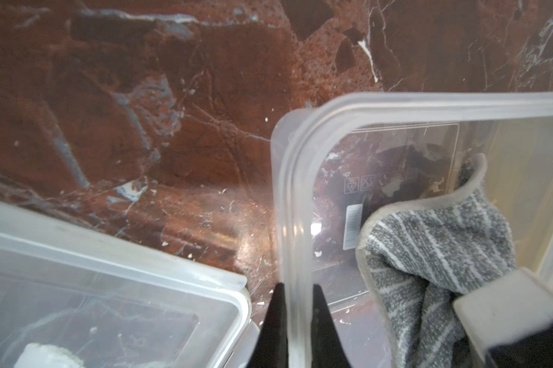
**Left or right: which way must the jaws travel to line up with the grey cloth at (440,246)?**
right

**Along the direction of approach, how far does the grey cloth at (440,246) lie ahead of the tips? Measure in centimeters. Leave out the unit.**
4.1

